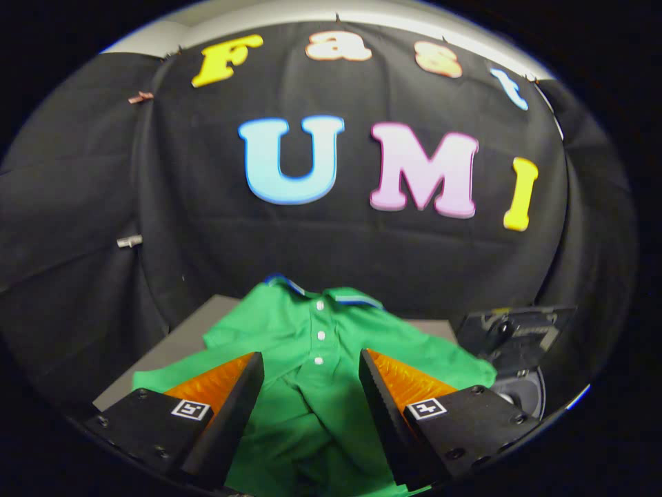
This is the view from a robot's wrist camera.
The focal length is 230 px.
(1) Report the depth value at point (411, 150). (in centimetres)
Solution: 60.7 cm, roughly.
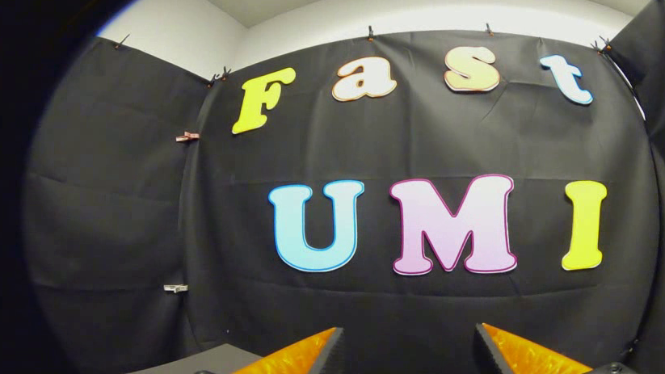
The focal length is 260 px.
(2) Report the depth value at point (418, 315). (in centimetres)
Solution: 66.1 cm, roughly.
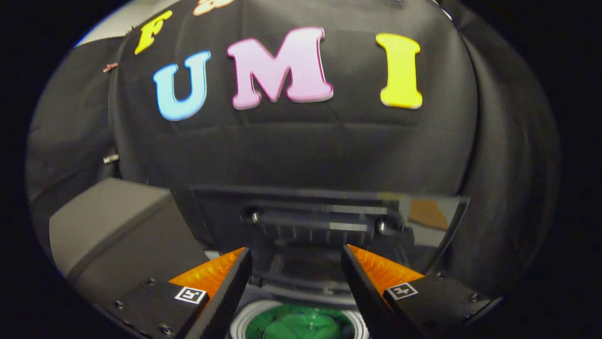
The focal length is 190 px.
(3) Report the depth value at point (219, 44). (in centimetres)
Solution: 49.6 cm, roughly.
